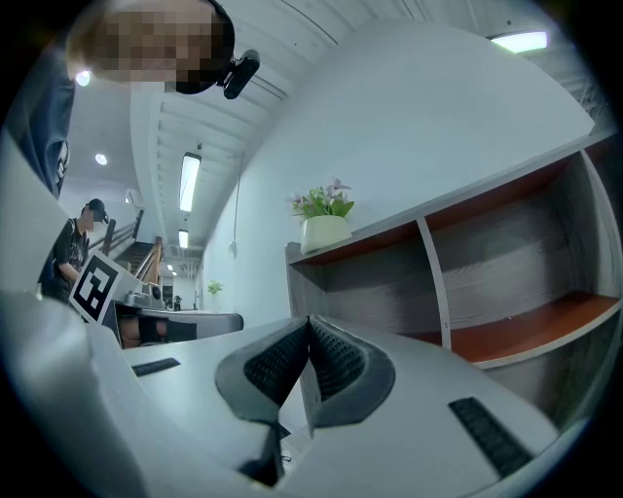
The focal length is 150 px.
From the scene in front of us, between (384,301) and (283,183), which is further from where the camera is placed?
(283,183)

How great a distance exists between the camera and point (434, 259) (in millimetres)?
158

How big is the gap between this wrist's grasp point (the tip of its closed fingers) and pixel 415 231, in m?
0.237

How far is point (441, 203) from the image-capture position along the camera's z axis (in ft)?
0.506

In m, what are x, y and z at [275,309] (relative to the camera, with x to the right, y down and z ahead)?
(-0.171, 0.296, 0.658)

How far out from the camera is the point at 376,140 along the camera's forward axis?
36.7 centimetres

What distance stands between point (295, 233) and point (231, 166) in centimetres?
196.1

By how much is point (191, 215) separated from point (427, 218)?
3.763m

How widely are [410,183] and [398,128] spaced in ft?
0.606

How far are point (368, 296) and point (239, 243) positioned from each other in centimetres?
109.6

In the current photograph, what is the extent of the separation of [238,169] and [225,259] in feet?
3.665

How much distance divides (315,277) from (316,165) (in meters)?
0.440

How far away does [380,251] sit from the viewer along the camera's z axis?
0.341 metres

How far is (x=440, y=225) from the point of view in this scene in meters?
0.217

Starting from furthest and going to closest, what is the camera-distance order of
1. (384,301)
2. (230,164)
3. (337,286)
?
(230,164)
(337,286)
(384,301)

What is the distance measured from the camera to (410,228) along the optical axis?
208 mm

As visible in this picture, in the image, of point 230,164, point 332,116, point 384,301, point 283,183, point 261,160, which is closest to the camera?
point 384,301

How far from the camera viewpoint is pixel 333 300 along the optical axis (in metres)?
0.421

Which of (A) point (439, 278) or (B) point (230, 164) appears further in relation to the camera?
(B) point (230, 164)

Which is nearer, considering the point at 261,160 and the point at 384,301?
the point at 384,301

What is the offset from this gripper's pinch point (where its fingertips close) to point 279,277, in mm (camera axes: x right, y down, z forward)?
(-140, 85, 551)

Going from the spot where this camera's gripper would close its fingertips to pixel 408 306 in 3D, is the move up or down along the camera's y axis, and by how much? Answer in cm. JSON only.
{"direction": "down", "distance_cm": 7.6}

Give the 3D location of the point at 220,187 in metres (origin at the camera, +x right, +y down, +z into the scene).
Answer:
(-1.526, -1.011, 2.125)

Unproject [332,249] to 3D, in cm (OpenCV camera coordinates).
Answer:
(4.0, 0.4, 28.3)

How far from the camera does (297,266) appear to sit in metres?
0.394

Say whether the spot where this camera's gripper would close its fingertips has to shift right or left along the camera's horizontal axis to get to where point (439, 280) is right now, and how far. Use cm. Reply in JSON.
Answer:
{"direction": "right", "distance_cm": 17.0}

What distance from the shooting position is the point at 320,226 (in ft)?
1.047
